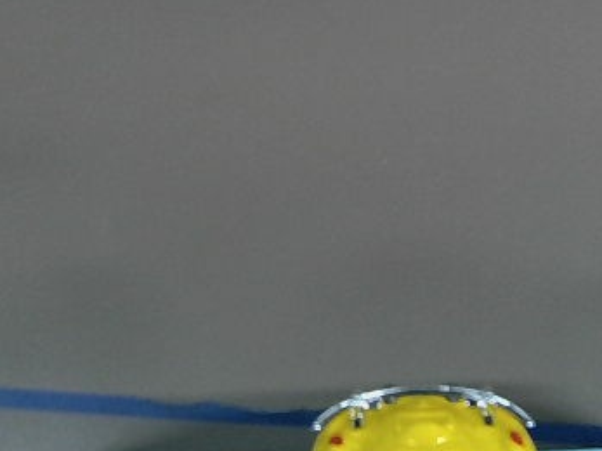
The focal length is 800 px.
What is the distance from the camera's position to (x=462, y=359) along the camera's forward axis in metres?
0.39

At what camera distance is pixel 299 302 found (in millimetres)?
405

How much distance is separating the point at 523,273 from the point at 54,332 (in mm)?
239

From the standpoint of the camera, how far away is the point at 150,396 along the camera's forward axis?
403 millimetres

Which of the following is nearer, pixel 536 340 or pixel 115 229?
pixel 536 340

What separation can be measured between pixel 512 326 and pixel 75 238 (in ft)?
0.75

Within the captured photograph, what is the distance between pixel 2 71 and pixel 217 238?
0.15 meters

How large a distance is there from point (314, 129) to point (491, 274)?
11.9cm

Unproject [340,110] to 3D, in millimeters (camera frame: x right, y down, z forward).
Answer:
(21, -61, 423)

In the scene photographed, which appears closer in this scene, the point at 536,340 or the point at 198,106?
the point at 536,340

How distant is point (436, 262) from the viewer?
402 millimetres

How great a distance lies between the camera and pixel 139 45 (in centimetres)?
44.1

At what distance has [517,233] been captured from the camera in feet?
1.32

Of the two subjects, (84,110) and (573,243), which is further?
(84,110)

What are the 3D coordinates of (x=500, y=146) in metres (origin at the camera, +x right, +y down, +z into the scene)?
(0.104, -0.041, 0.411)

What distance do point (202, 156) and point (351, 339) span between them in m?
0.12

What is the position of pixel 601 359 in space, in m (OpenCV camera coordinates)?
(0.148, 0.066, 0.384)

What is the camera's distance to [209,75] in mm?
434

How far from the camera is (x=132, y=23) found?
0.44 meters

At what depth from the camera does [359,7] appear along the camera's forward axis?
17.06 inches

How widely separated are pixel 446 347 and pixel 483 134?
113 mm
